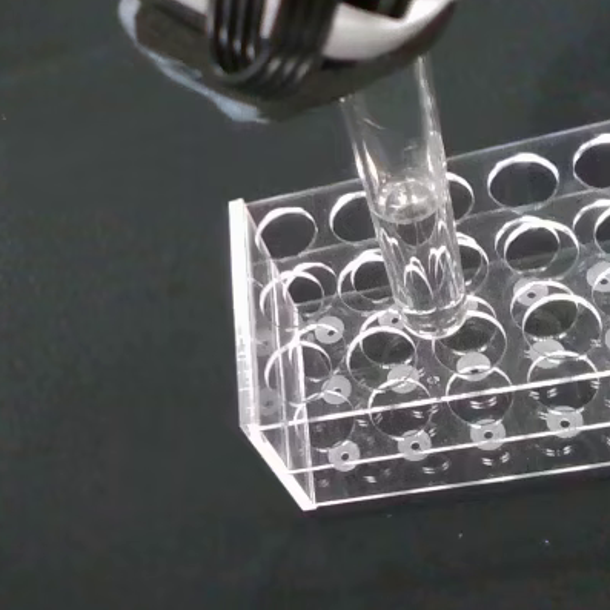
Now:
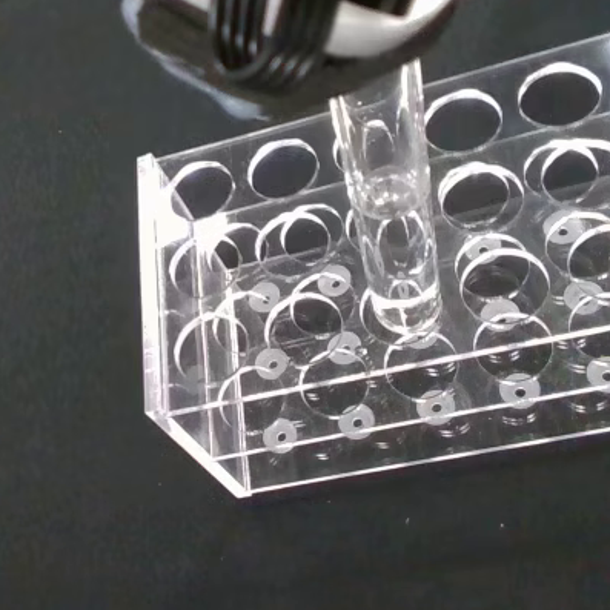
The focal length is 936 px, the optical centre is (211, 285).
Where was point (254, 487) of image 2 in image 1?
[319, 501]
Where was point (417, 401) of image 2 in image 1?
[473, 427]
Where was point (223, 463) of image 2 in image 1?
[296, 476]
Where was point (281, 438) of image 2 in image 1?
[345, 457]
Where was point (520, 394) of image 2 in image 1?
[564, 424]
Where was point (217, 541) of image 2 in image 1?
[284, 548]
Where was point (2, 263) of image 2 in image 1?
[82, 291]
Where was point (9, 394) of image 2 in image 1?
[90, 409]
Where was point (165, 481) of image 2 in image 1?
[235, 493]
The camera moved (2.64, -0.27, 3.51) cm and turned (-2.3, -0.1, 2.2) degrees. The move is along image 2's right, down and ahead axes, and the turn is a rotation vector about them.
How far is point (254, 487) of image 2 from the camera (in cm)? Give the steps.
Match in image 1: (319, 501)
Lens distortion: small
Corrected for the turn = (319, 501) rotated by (2.3, 0.1, -2.2) degrees = (327, 458)
Parallax in x = 327 - 254 = 73 px
Pixels from centre = 327 - 211 = 116 px
Depth = (focal length × move right - pixels from centre × move ahead) / parallax = (936 × 2.64 - 116 × 3.51) / 73 = (2471.04 - 407.16) / 73 = 2063.88 / 73 = 28.3 cm
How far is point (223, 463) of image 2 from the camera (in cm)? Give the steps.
Match in image 1: (296, 476)
Lens distortion: small
Corrected for the turn = (296, 476) rotated by (2.3, 0.1, -2.2) degrees = (304, 434)
Parallax in x = 304 - 223 = 81 px
Pixels from centre = 304 - 211 = 93 px
Depth = (focal length × move right - pixels from centre × move ahead) / parallax = (936 × 2.64 - 93 × 3.51) / 81 = (2471.04 - 326.43) / 81 = 2144.61 / 81 = 26.5 cm
